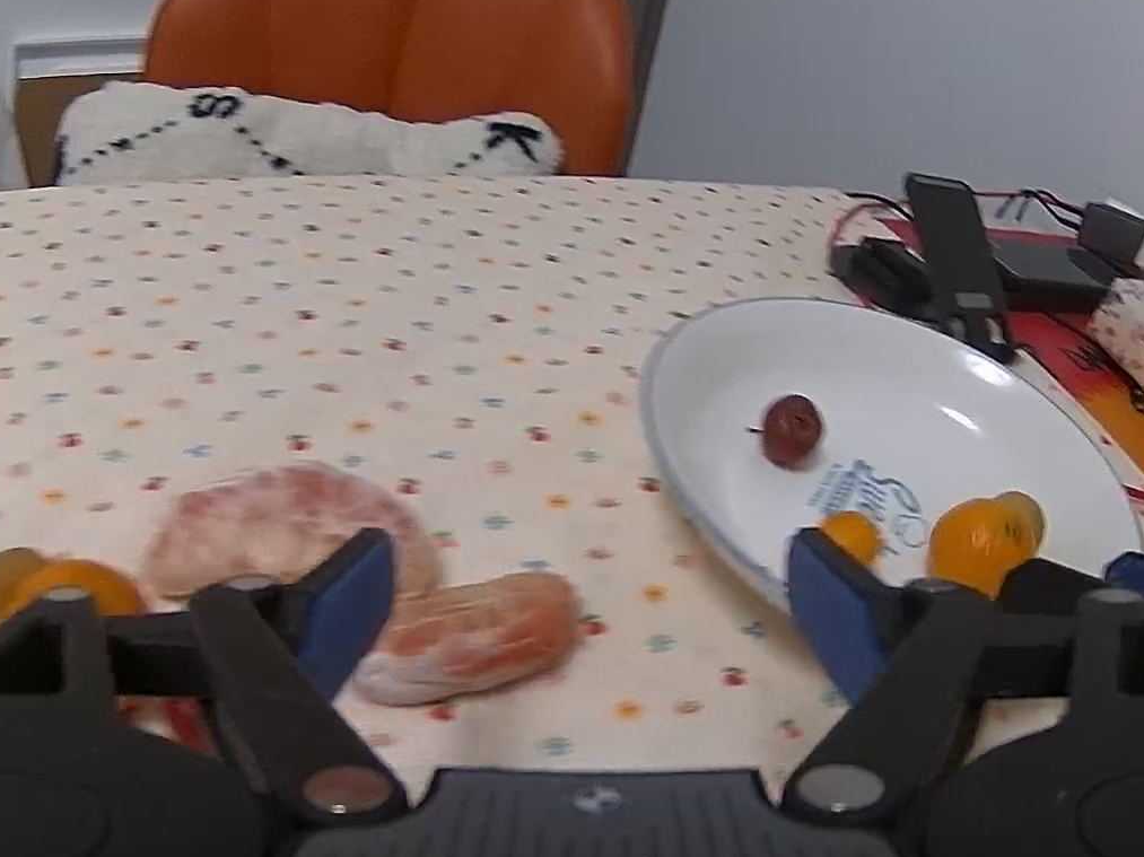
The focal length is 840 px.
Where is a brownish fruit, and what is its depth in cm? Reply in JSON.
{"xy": [789, 433], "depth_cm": 31.7}
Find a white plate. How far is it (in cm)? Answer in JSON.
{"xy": [928, 427], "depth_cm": 36.0}
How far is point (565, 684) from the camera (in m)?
0.232
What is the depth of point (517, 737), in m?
0.213
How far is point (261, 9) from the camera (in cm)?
73.9
